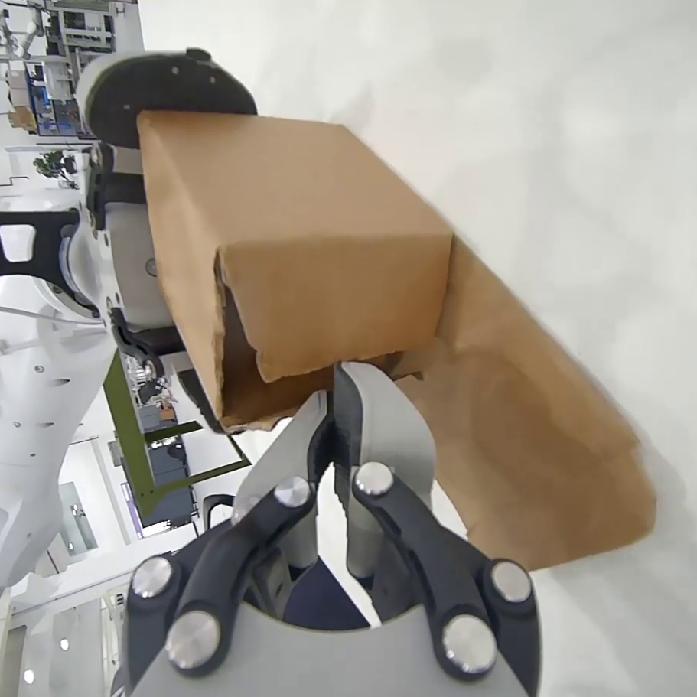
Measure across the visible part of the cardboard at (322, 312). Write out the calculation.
Physical span ≈ 19.9 cm
Edges: (138, 123), (565, 561)
Apparent span = √((565 - 138)² + (561 - 123)²) = 612 px
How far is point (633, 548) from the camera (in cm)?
9.0
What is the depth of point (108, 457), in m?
5.405
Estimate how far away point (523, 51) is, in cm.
8.2
